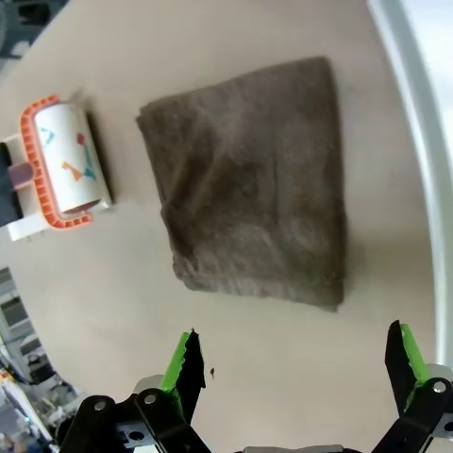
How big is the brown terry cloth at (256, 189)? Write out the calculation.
Actual size ≈ 15.5 cm
Endpoints: (229, 80), (283, 298)
Apparent size = sqrt((283 - 229)^2 + (298 - 80)^2) = 225 px
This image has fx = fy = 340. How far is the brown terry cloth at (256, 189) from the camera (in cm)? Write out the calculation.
Distance = focal length * actual size / apparent size = 340 * 15.5 / 225 = 23.4 cm
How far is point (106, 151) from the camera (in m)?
0.324
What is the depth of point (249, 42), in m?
0.206
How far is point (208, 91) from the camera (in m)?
0.226
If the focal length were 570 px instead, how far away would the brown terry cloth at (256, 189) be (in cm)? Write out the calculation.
Distance = focal length * actual size / apparent size = 570 * 15.5 / 225 = 39.3 cm
